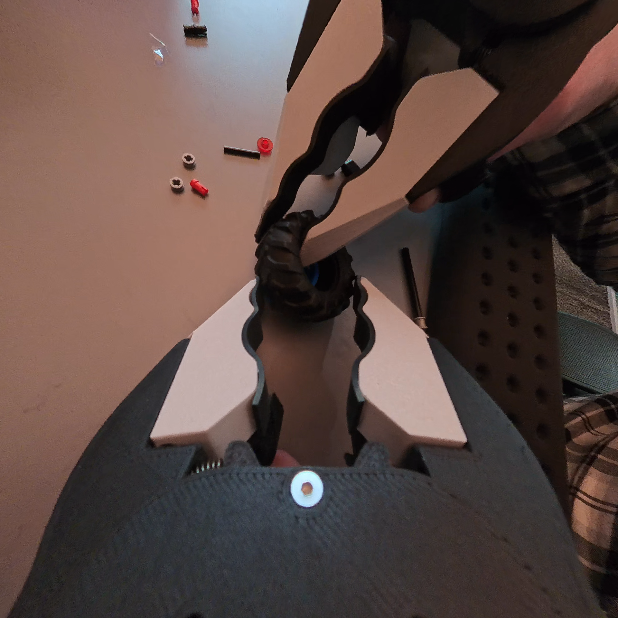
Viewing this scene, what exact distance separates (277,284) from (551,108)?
133mm

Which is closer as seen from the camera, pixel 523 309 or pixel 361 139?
pixel 523 309

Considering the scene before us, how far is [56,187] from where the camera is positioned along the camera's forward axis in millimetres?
139

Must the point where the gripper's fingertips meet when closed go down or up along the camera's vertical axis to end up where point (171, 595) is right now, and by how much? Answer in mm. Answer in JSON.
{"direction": "down", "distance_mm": 57}

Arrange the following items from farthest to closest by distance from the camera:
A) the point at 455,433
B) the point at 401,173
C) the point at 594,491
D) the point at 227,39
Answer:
1. the point at 227,39
2. the point at 594,491
3. the point at 401,173
4. the point at 455,433

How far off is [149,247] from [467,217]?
0.214 meters

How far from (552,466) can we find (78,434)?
24.8 centimetres

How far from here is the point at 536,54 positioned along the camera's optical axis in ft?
0.262

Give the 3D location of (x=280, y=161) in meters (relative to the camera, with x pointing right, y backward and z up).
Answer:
(-0.013, -0.116, 0.066)

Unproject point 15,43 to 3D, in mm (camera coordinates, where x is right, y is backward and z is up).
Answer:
(-175, -154, 158)

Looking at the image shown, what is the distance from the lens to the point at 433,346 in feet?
0.290

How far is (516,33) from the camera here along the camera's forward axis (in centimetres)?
8.1

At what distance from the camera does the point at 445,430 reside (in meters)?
0.063

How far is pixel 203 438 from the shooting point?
6.2 cm

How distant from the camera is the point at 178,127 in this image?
169mm

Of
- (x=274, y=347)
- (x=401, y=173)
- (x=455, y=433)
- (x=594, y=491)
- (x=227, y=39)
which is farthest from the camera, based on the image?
(x=227, y=39)

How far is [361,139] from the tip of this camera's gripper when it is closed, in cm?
14.2

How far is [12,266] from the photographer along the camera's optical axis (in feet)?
0.408

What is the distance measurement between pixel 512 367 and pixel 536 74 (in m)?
0.148

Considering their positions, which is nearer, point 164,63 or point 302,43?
point 302,43

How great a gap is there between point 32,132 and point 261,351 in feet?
0.575

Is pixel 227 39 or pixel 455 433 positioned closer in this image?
pixel 455 433

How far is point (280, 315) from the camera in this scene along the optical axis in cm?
15.4

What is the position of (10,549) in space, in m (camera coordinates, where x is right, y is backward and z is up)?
(-0.115, -0.100, -0.093)

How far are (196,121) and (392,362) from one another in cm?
19.7

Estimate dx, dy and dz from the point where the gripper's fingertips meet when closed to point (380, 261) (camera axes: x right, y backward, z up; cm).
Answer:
(5.1, -3.2, 1.8)

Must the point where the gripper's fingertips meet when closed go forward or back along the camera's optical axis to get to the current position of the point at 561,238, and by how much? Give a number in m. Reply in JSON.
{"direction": "forward", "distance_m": 0.063}
